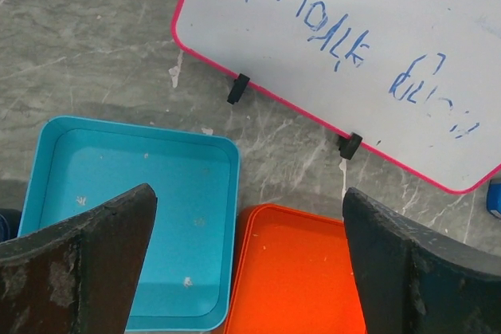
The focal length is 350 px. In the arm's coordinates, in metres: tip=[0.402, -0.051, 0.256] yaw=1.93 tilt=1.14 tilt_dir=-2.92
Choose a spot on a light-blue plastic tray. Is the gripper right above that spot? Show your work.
Light-blue plastic tray: at (99, 156)
Going straight down, the gripper lands at: (189, 215)
Error right in the picture ≈ -0.097 m
Error up in the picture ≈ 0.058 m
Picture right, in the arm's axes = (cos(yaw), sin(yaw)) = (cos(1.93), sin(1.93)) = (-0.352, 0.936)
Picture up, in the arm's axes = (-sin(yaw), cos(yaw)) = (-0.936, -0.352)
Move = error right · picture right + error up · picture up = -0.097 · (-0.352, 0.936) + 0.058 · (-0.936, -0.352) = (-0.020, -0.111) m
Goal = tip + move = (0.402, -0.051) + (-0.020, -0.111) = (0.382, -0.162) m
Distance to move = √((-0.020)² + (-0.111)²) = 0.113 m
Lined up (within 0.02 m)? 0.113 ≥ 0.02, so no
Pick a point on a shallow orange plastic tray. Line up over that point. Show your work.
Shallow orange plastic tray: at (294, 301)
Going straight down, the gripper lands at: (189, 215)
Error right in the picture ≈ 0.124 m
Error up in the picture ≈ -0.094 m
Picture right, in the arm's axes = (cos(yaw), sin(yaw)) = (cos(1.93), sin(1.93)) = (-0.352, 0.936)
Picture up, in the arm's axes = (-sin(yaw), cos(yaw)) = (-0.936, -0.352)
Move = error right · picture right + error up · picture up = 0.124 · (-0.352, 0.936) + (-0.094) · (-0.936, -0.352) = (0.044, 0.149) m
Goal = tip + move = (0.402, -0.051) + (0.044, 0.149) = (0.446, 0.098) m
Distance to move = √(0.044² + 0.149²) = 0.155 m
Lined up already (within 0.02 m)? 0.155 ≥ 0.02, so no
